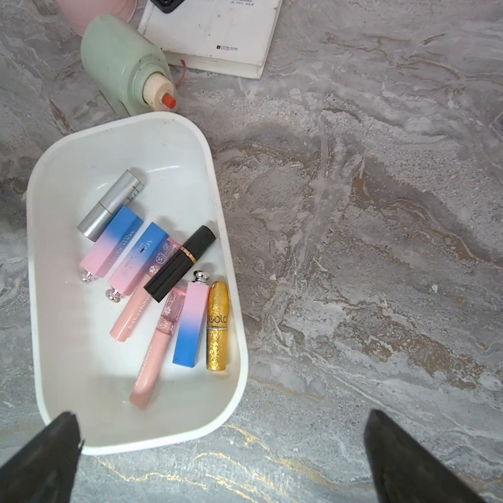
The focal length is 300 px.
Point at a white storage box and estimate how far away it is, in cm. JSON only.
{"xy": [86, 367], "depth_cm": 28.0}
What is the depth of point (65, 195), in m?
0.297
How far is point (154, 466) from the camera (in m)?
0.271
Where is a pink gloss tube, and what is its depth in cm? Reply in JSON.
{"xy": [145, 382], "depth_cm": 27.1}
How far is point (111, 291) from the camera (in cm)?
29.0
